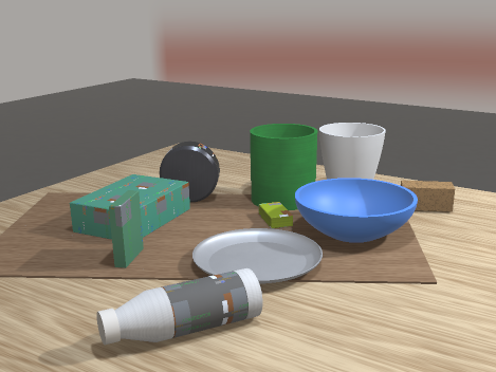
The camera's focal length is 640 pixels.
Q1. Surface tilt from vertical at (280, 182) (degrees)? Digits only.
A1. 1

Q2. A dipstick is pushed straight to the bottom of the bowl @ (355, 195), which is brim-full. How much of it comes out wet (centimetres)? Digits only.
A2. 4

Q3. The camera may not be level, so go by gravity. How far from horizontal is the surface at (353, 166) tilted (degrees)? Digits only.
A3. 79

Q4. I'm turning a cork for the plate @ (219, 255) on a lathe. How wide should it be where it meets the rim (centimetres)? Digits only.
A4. 15

